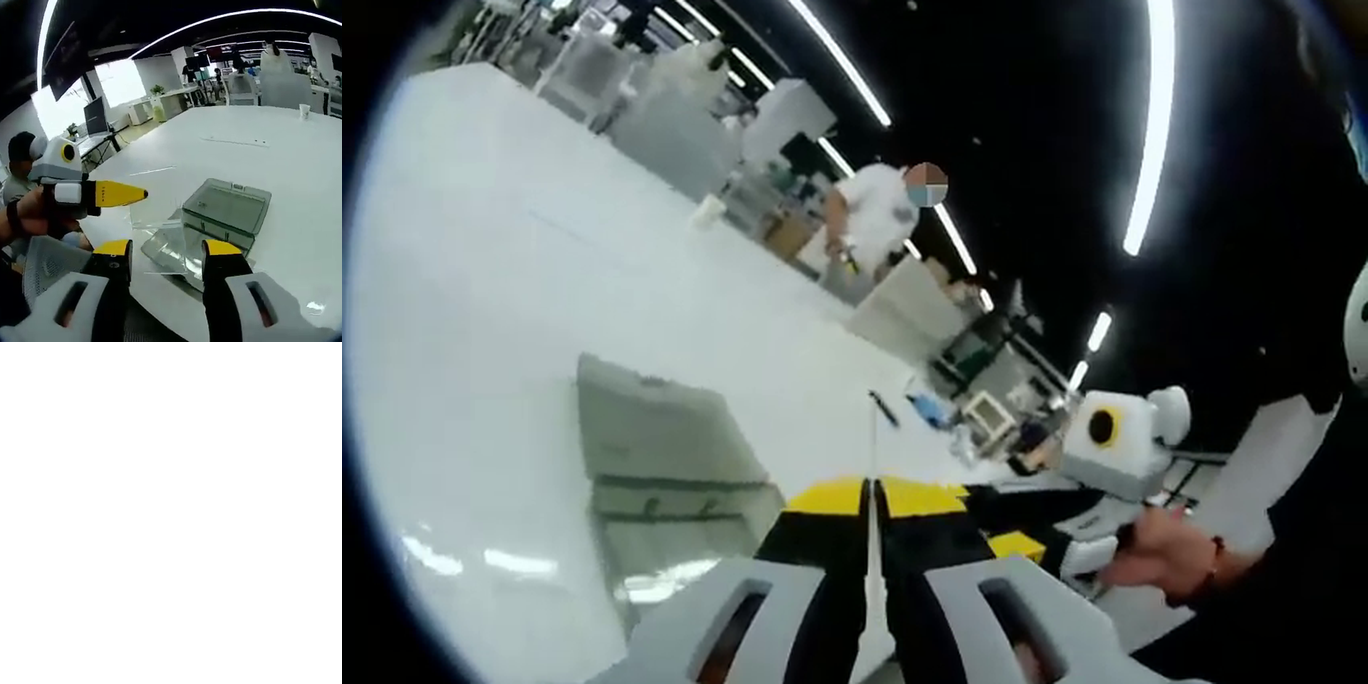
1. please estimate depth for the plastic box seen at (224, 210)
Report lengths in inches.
11.6
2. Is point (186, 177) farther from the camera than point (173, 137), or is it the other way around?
point (173, 137)
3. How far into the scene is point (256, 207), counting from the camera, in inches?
10.7
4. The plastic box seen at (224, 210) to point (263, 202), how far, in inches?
3.4
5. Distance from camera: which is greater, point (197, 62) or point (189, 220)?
point (197, 62)
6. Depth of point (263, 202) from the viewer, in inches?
10.7
